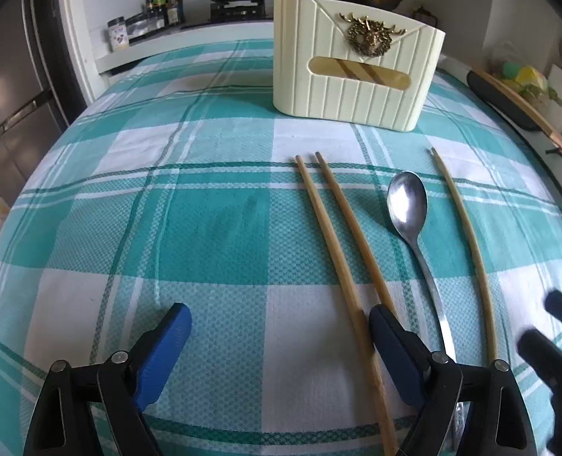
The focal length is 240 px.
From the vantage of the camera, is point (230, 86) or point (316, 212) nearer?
point (316, 212)

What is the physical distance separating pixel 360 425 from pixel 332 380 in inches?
1.12

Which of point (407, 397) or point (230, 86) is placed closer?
point (407, 397)

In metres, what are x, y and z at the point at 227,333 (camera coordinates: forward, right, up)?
(0.108, -0.026, -0.051)

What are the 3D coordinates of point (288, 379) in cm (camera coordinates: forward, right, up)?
(9.6, 0.3, -6.9)

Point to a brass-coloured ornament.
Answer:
(372, 37)

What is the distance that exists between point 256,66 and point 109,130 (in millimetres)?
248

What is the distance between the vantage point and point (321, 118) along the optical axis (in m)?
0.225

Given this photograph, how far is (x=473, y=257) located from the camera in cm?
13.4

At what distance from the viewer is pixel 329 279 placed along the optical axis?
4.99 inches

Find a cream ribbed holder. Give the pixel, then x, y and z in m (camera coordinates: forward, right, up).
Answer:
(356, 76), at (0.185, 0.069, 0.141)

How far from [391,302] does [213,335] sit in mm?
93

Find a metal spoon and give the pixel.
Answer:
(407,209)

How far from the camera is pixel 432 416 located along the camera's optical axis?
0.040 meters

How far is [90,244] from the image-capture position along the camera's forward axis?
0.134 metres

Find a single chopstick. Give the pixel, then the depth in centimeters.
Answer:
(473, 242), 13.9 centimeters

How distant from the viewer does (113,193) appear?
163 millimetres

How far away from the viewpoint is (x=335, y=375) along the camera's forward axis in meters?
0.097

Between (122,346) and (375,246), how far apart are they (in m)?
0.157

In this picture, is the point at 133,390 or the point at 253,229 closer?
the point at 133,390

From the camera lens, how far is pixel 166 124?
8.81 inches
